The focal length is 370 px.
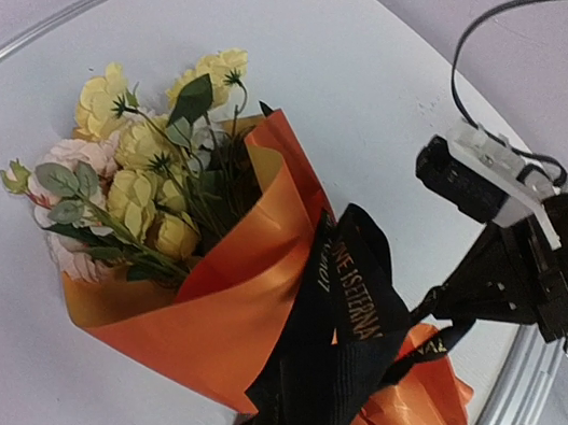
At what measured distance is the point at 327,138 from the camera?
41.2 cm

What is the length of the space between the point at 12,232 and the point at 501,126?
695 mm

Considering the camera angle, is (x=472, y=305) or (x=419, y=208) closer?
(x=472, y=305)

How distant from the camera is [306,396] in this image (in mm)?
80

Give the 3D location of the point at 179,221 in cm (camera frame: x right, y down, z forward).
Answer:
(-8.1, 0.6, 27.5)

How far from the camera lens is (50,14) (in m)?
0.371

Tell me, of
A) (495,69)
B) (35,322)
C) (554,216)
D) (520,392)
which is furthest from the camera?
(495,69)

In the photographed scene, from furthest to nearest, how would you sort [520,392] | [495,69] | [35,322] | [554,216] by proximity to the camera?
1. [495,69]
2. [520,392]
3. [35,322]
4. [554,216]

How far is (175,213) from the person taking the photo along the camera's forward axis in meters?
0.290

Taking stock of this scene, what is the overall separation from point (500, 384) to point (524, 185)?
0.326 metres

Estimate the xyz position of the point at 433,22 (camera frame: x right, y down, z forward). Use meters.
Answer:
(0.258, -0.334, 0.545)

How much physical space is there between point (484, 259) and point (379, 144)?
24.9 cm

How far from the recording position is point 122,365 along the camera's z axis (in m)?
0.270

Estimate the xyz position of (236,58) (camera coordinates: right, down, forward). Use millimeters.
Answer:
(-50, -162, 361)

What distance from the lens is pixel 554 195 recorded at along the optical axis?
174 millimetres

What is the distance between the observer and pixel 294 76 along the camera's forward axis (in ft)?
1.417

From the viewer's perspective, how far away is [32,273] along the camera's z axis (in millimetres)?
271

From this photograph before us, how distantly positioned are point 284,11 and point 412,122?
0.241 m

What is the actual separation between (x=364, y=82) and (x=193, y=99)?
0.269 m

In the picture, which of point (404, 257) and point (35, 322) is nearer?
point (35, 322)

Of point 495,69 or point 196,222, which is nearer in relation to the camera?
point 196,222

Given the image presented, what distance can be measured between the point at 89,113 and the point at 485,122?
556 millimetres

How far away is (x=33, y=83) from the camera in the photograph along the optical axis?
0.330 metres
